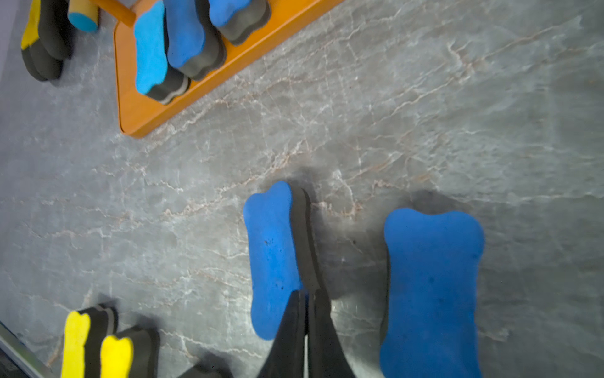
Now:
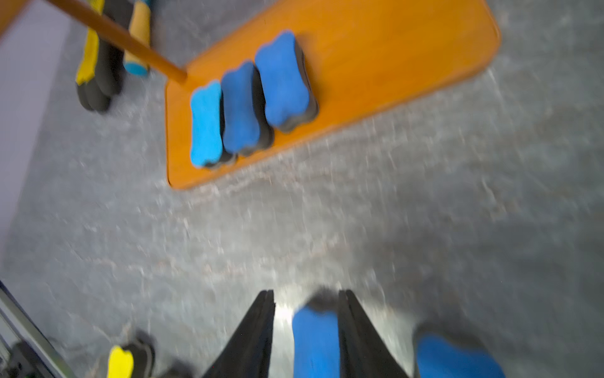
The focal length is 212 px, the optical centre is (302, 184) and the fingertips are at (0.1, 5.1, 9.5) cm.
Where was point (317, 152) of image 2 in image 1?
[274, 63]
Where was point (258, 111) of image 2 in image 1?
[202, 16]
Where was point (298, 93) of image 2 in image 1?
out of view
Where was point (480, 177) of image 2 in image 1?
[445, 43]
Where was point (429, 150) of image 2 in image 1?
[389, 28]
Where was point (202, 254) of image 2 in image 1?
[161, 199]
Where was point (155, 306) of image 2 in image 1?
[116, 266]
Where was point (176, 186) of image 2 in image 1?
[129, 132]
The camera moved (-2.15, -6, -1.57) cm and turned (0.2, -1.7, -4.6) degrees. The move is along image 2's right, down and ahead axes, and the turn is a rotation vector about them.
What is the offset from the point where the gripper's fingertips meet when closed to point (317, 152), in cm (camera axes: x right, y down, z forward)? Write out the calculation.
In image 1: (274, 63)
Lens distortion: small
Corrected for the turn = (274, 63) rotated by (-0.2, 1.7, 4.6) degrees = (290, 63)
Parallax in y = 63 - 152 = -89 px
Pixels from centre = 63 - 184 = -121 px
Depth = (focal length · move down - pixels from centre · move ahead) / parallax = (212 · (-6) - (-121) · (-1.57)) / (-89) = (-1272 - 189.97) / (-89) = -1461.97 / (-89) = 16.4 cm
Right of the camera ≈ 1.1 cm
Down from the camera ≈ -2.3 cm
Offset = (right, down, depth) - fingertips = (1.1, -2.3, 16.4) - (0.1, 5.1, 9.5) = (1.0, -7.4, 6.9) cm
If I closed now, would that point be between the fingertips? no
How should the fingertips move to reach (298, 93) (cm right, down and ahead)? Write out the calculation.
In image 1: out of view, so can't triangulate
Depth by eye ≈ 15.2 cm
Right of the camera ≈ -0.3 cm
Down from the camera ≈ -6.1 cm
Offset = (right, down, depth) - fingertips = (-0.3, -6.1, 15.2) - (0.1, 5.1, 9.5) = (-0.4, -11.2, 5.7) cm
If I closed now, would that point be between the fingertips? no
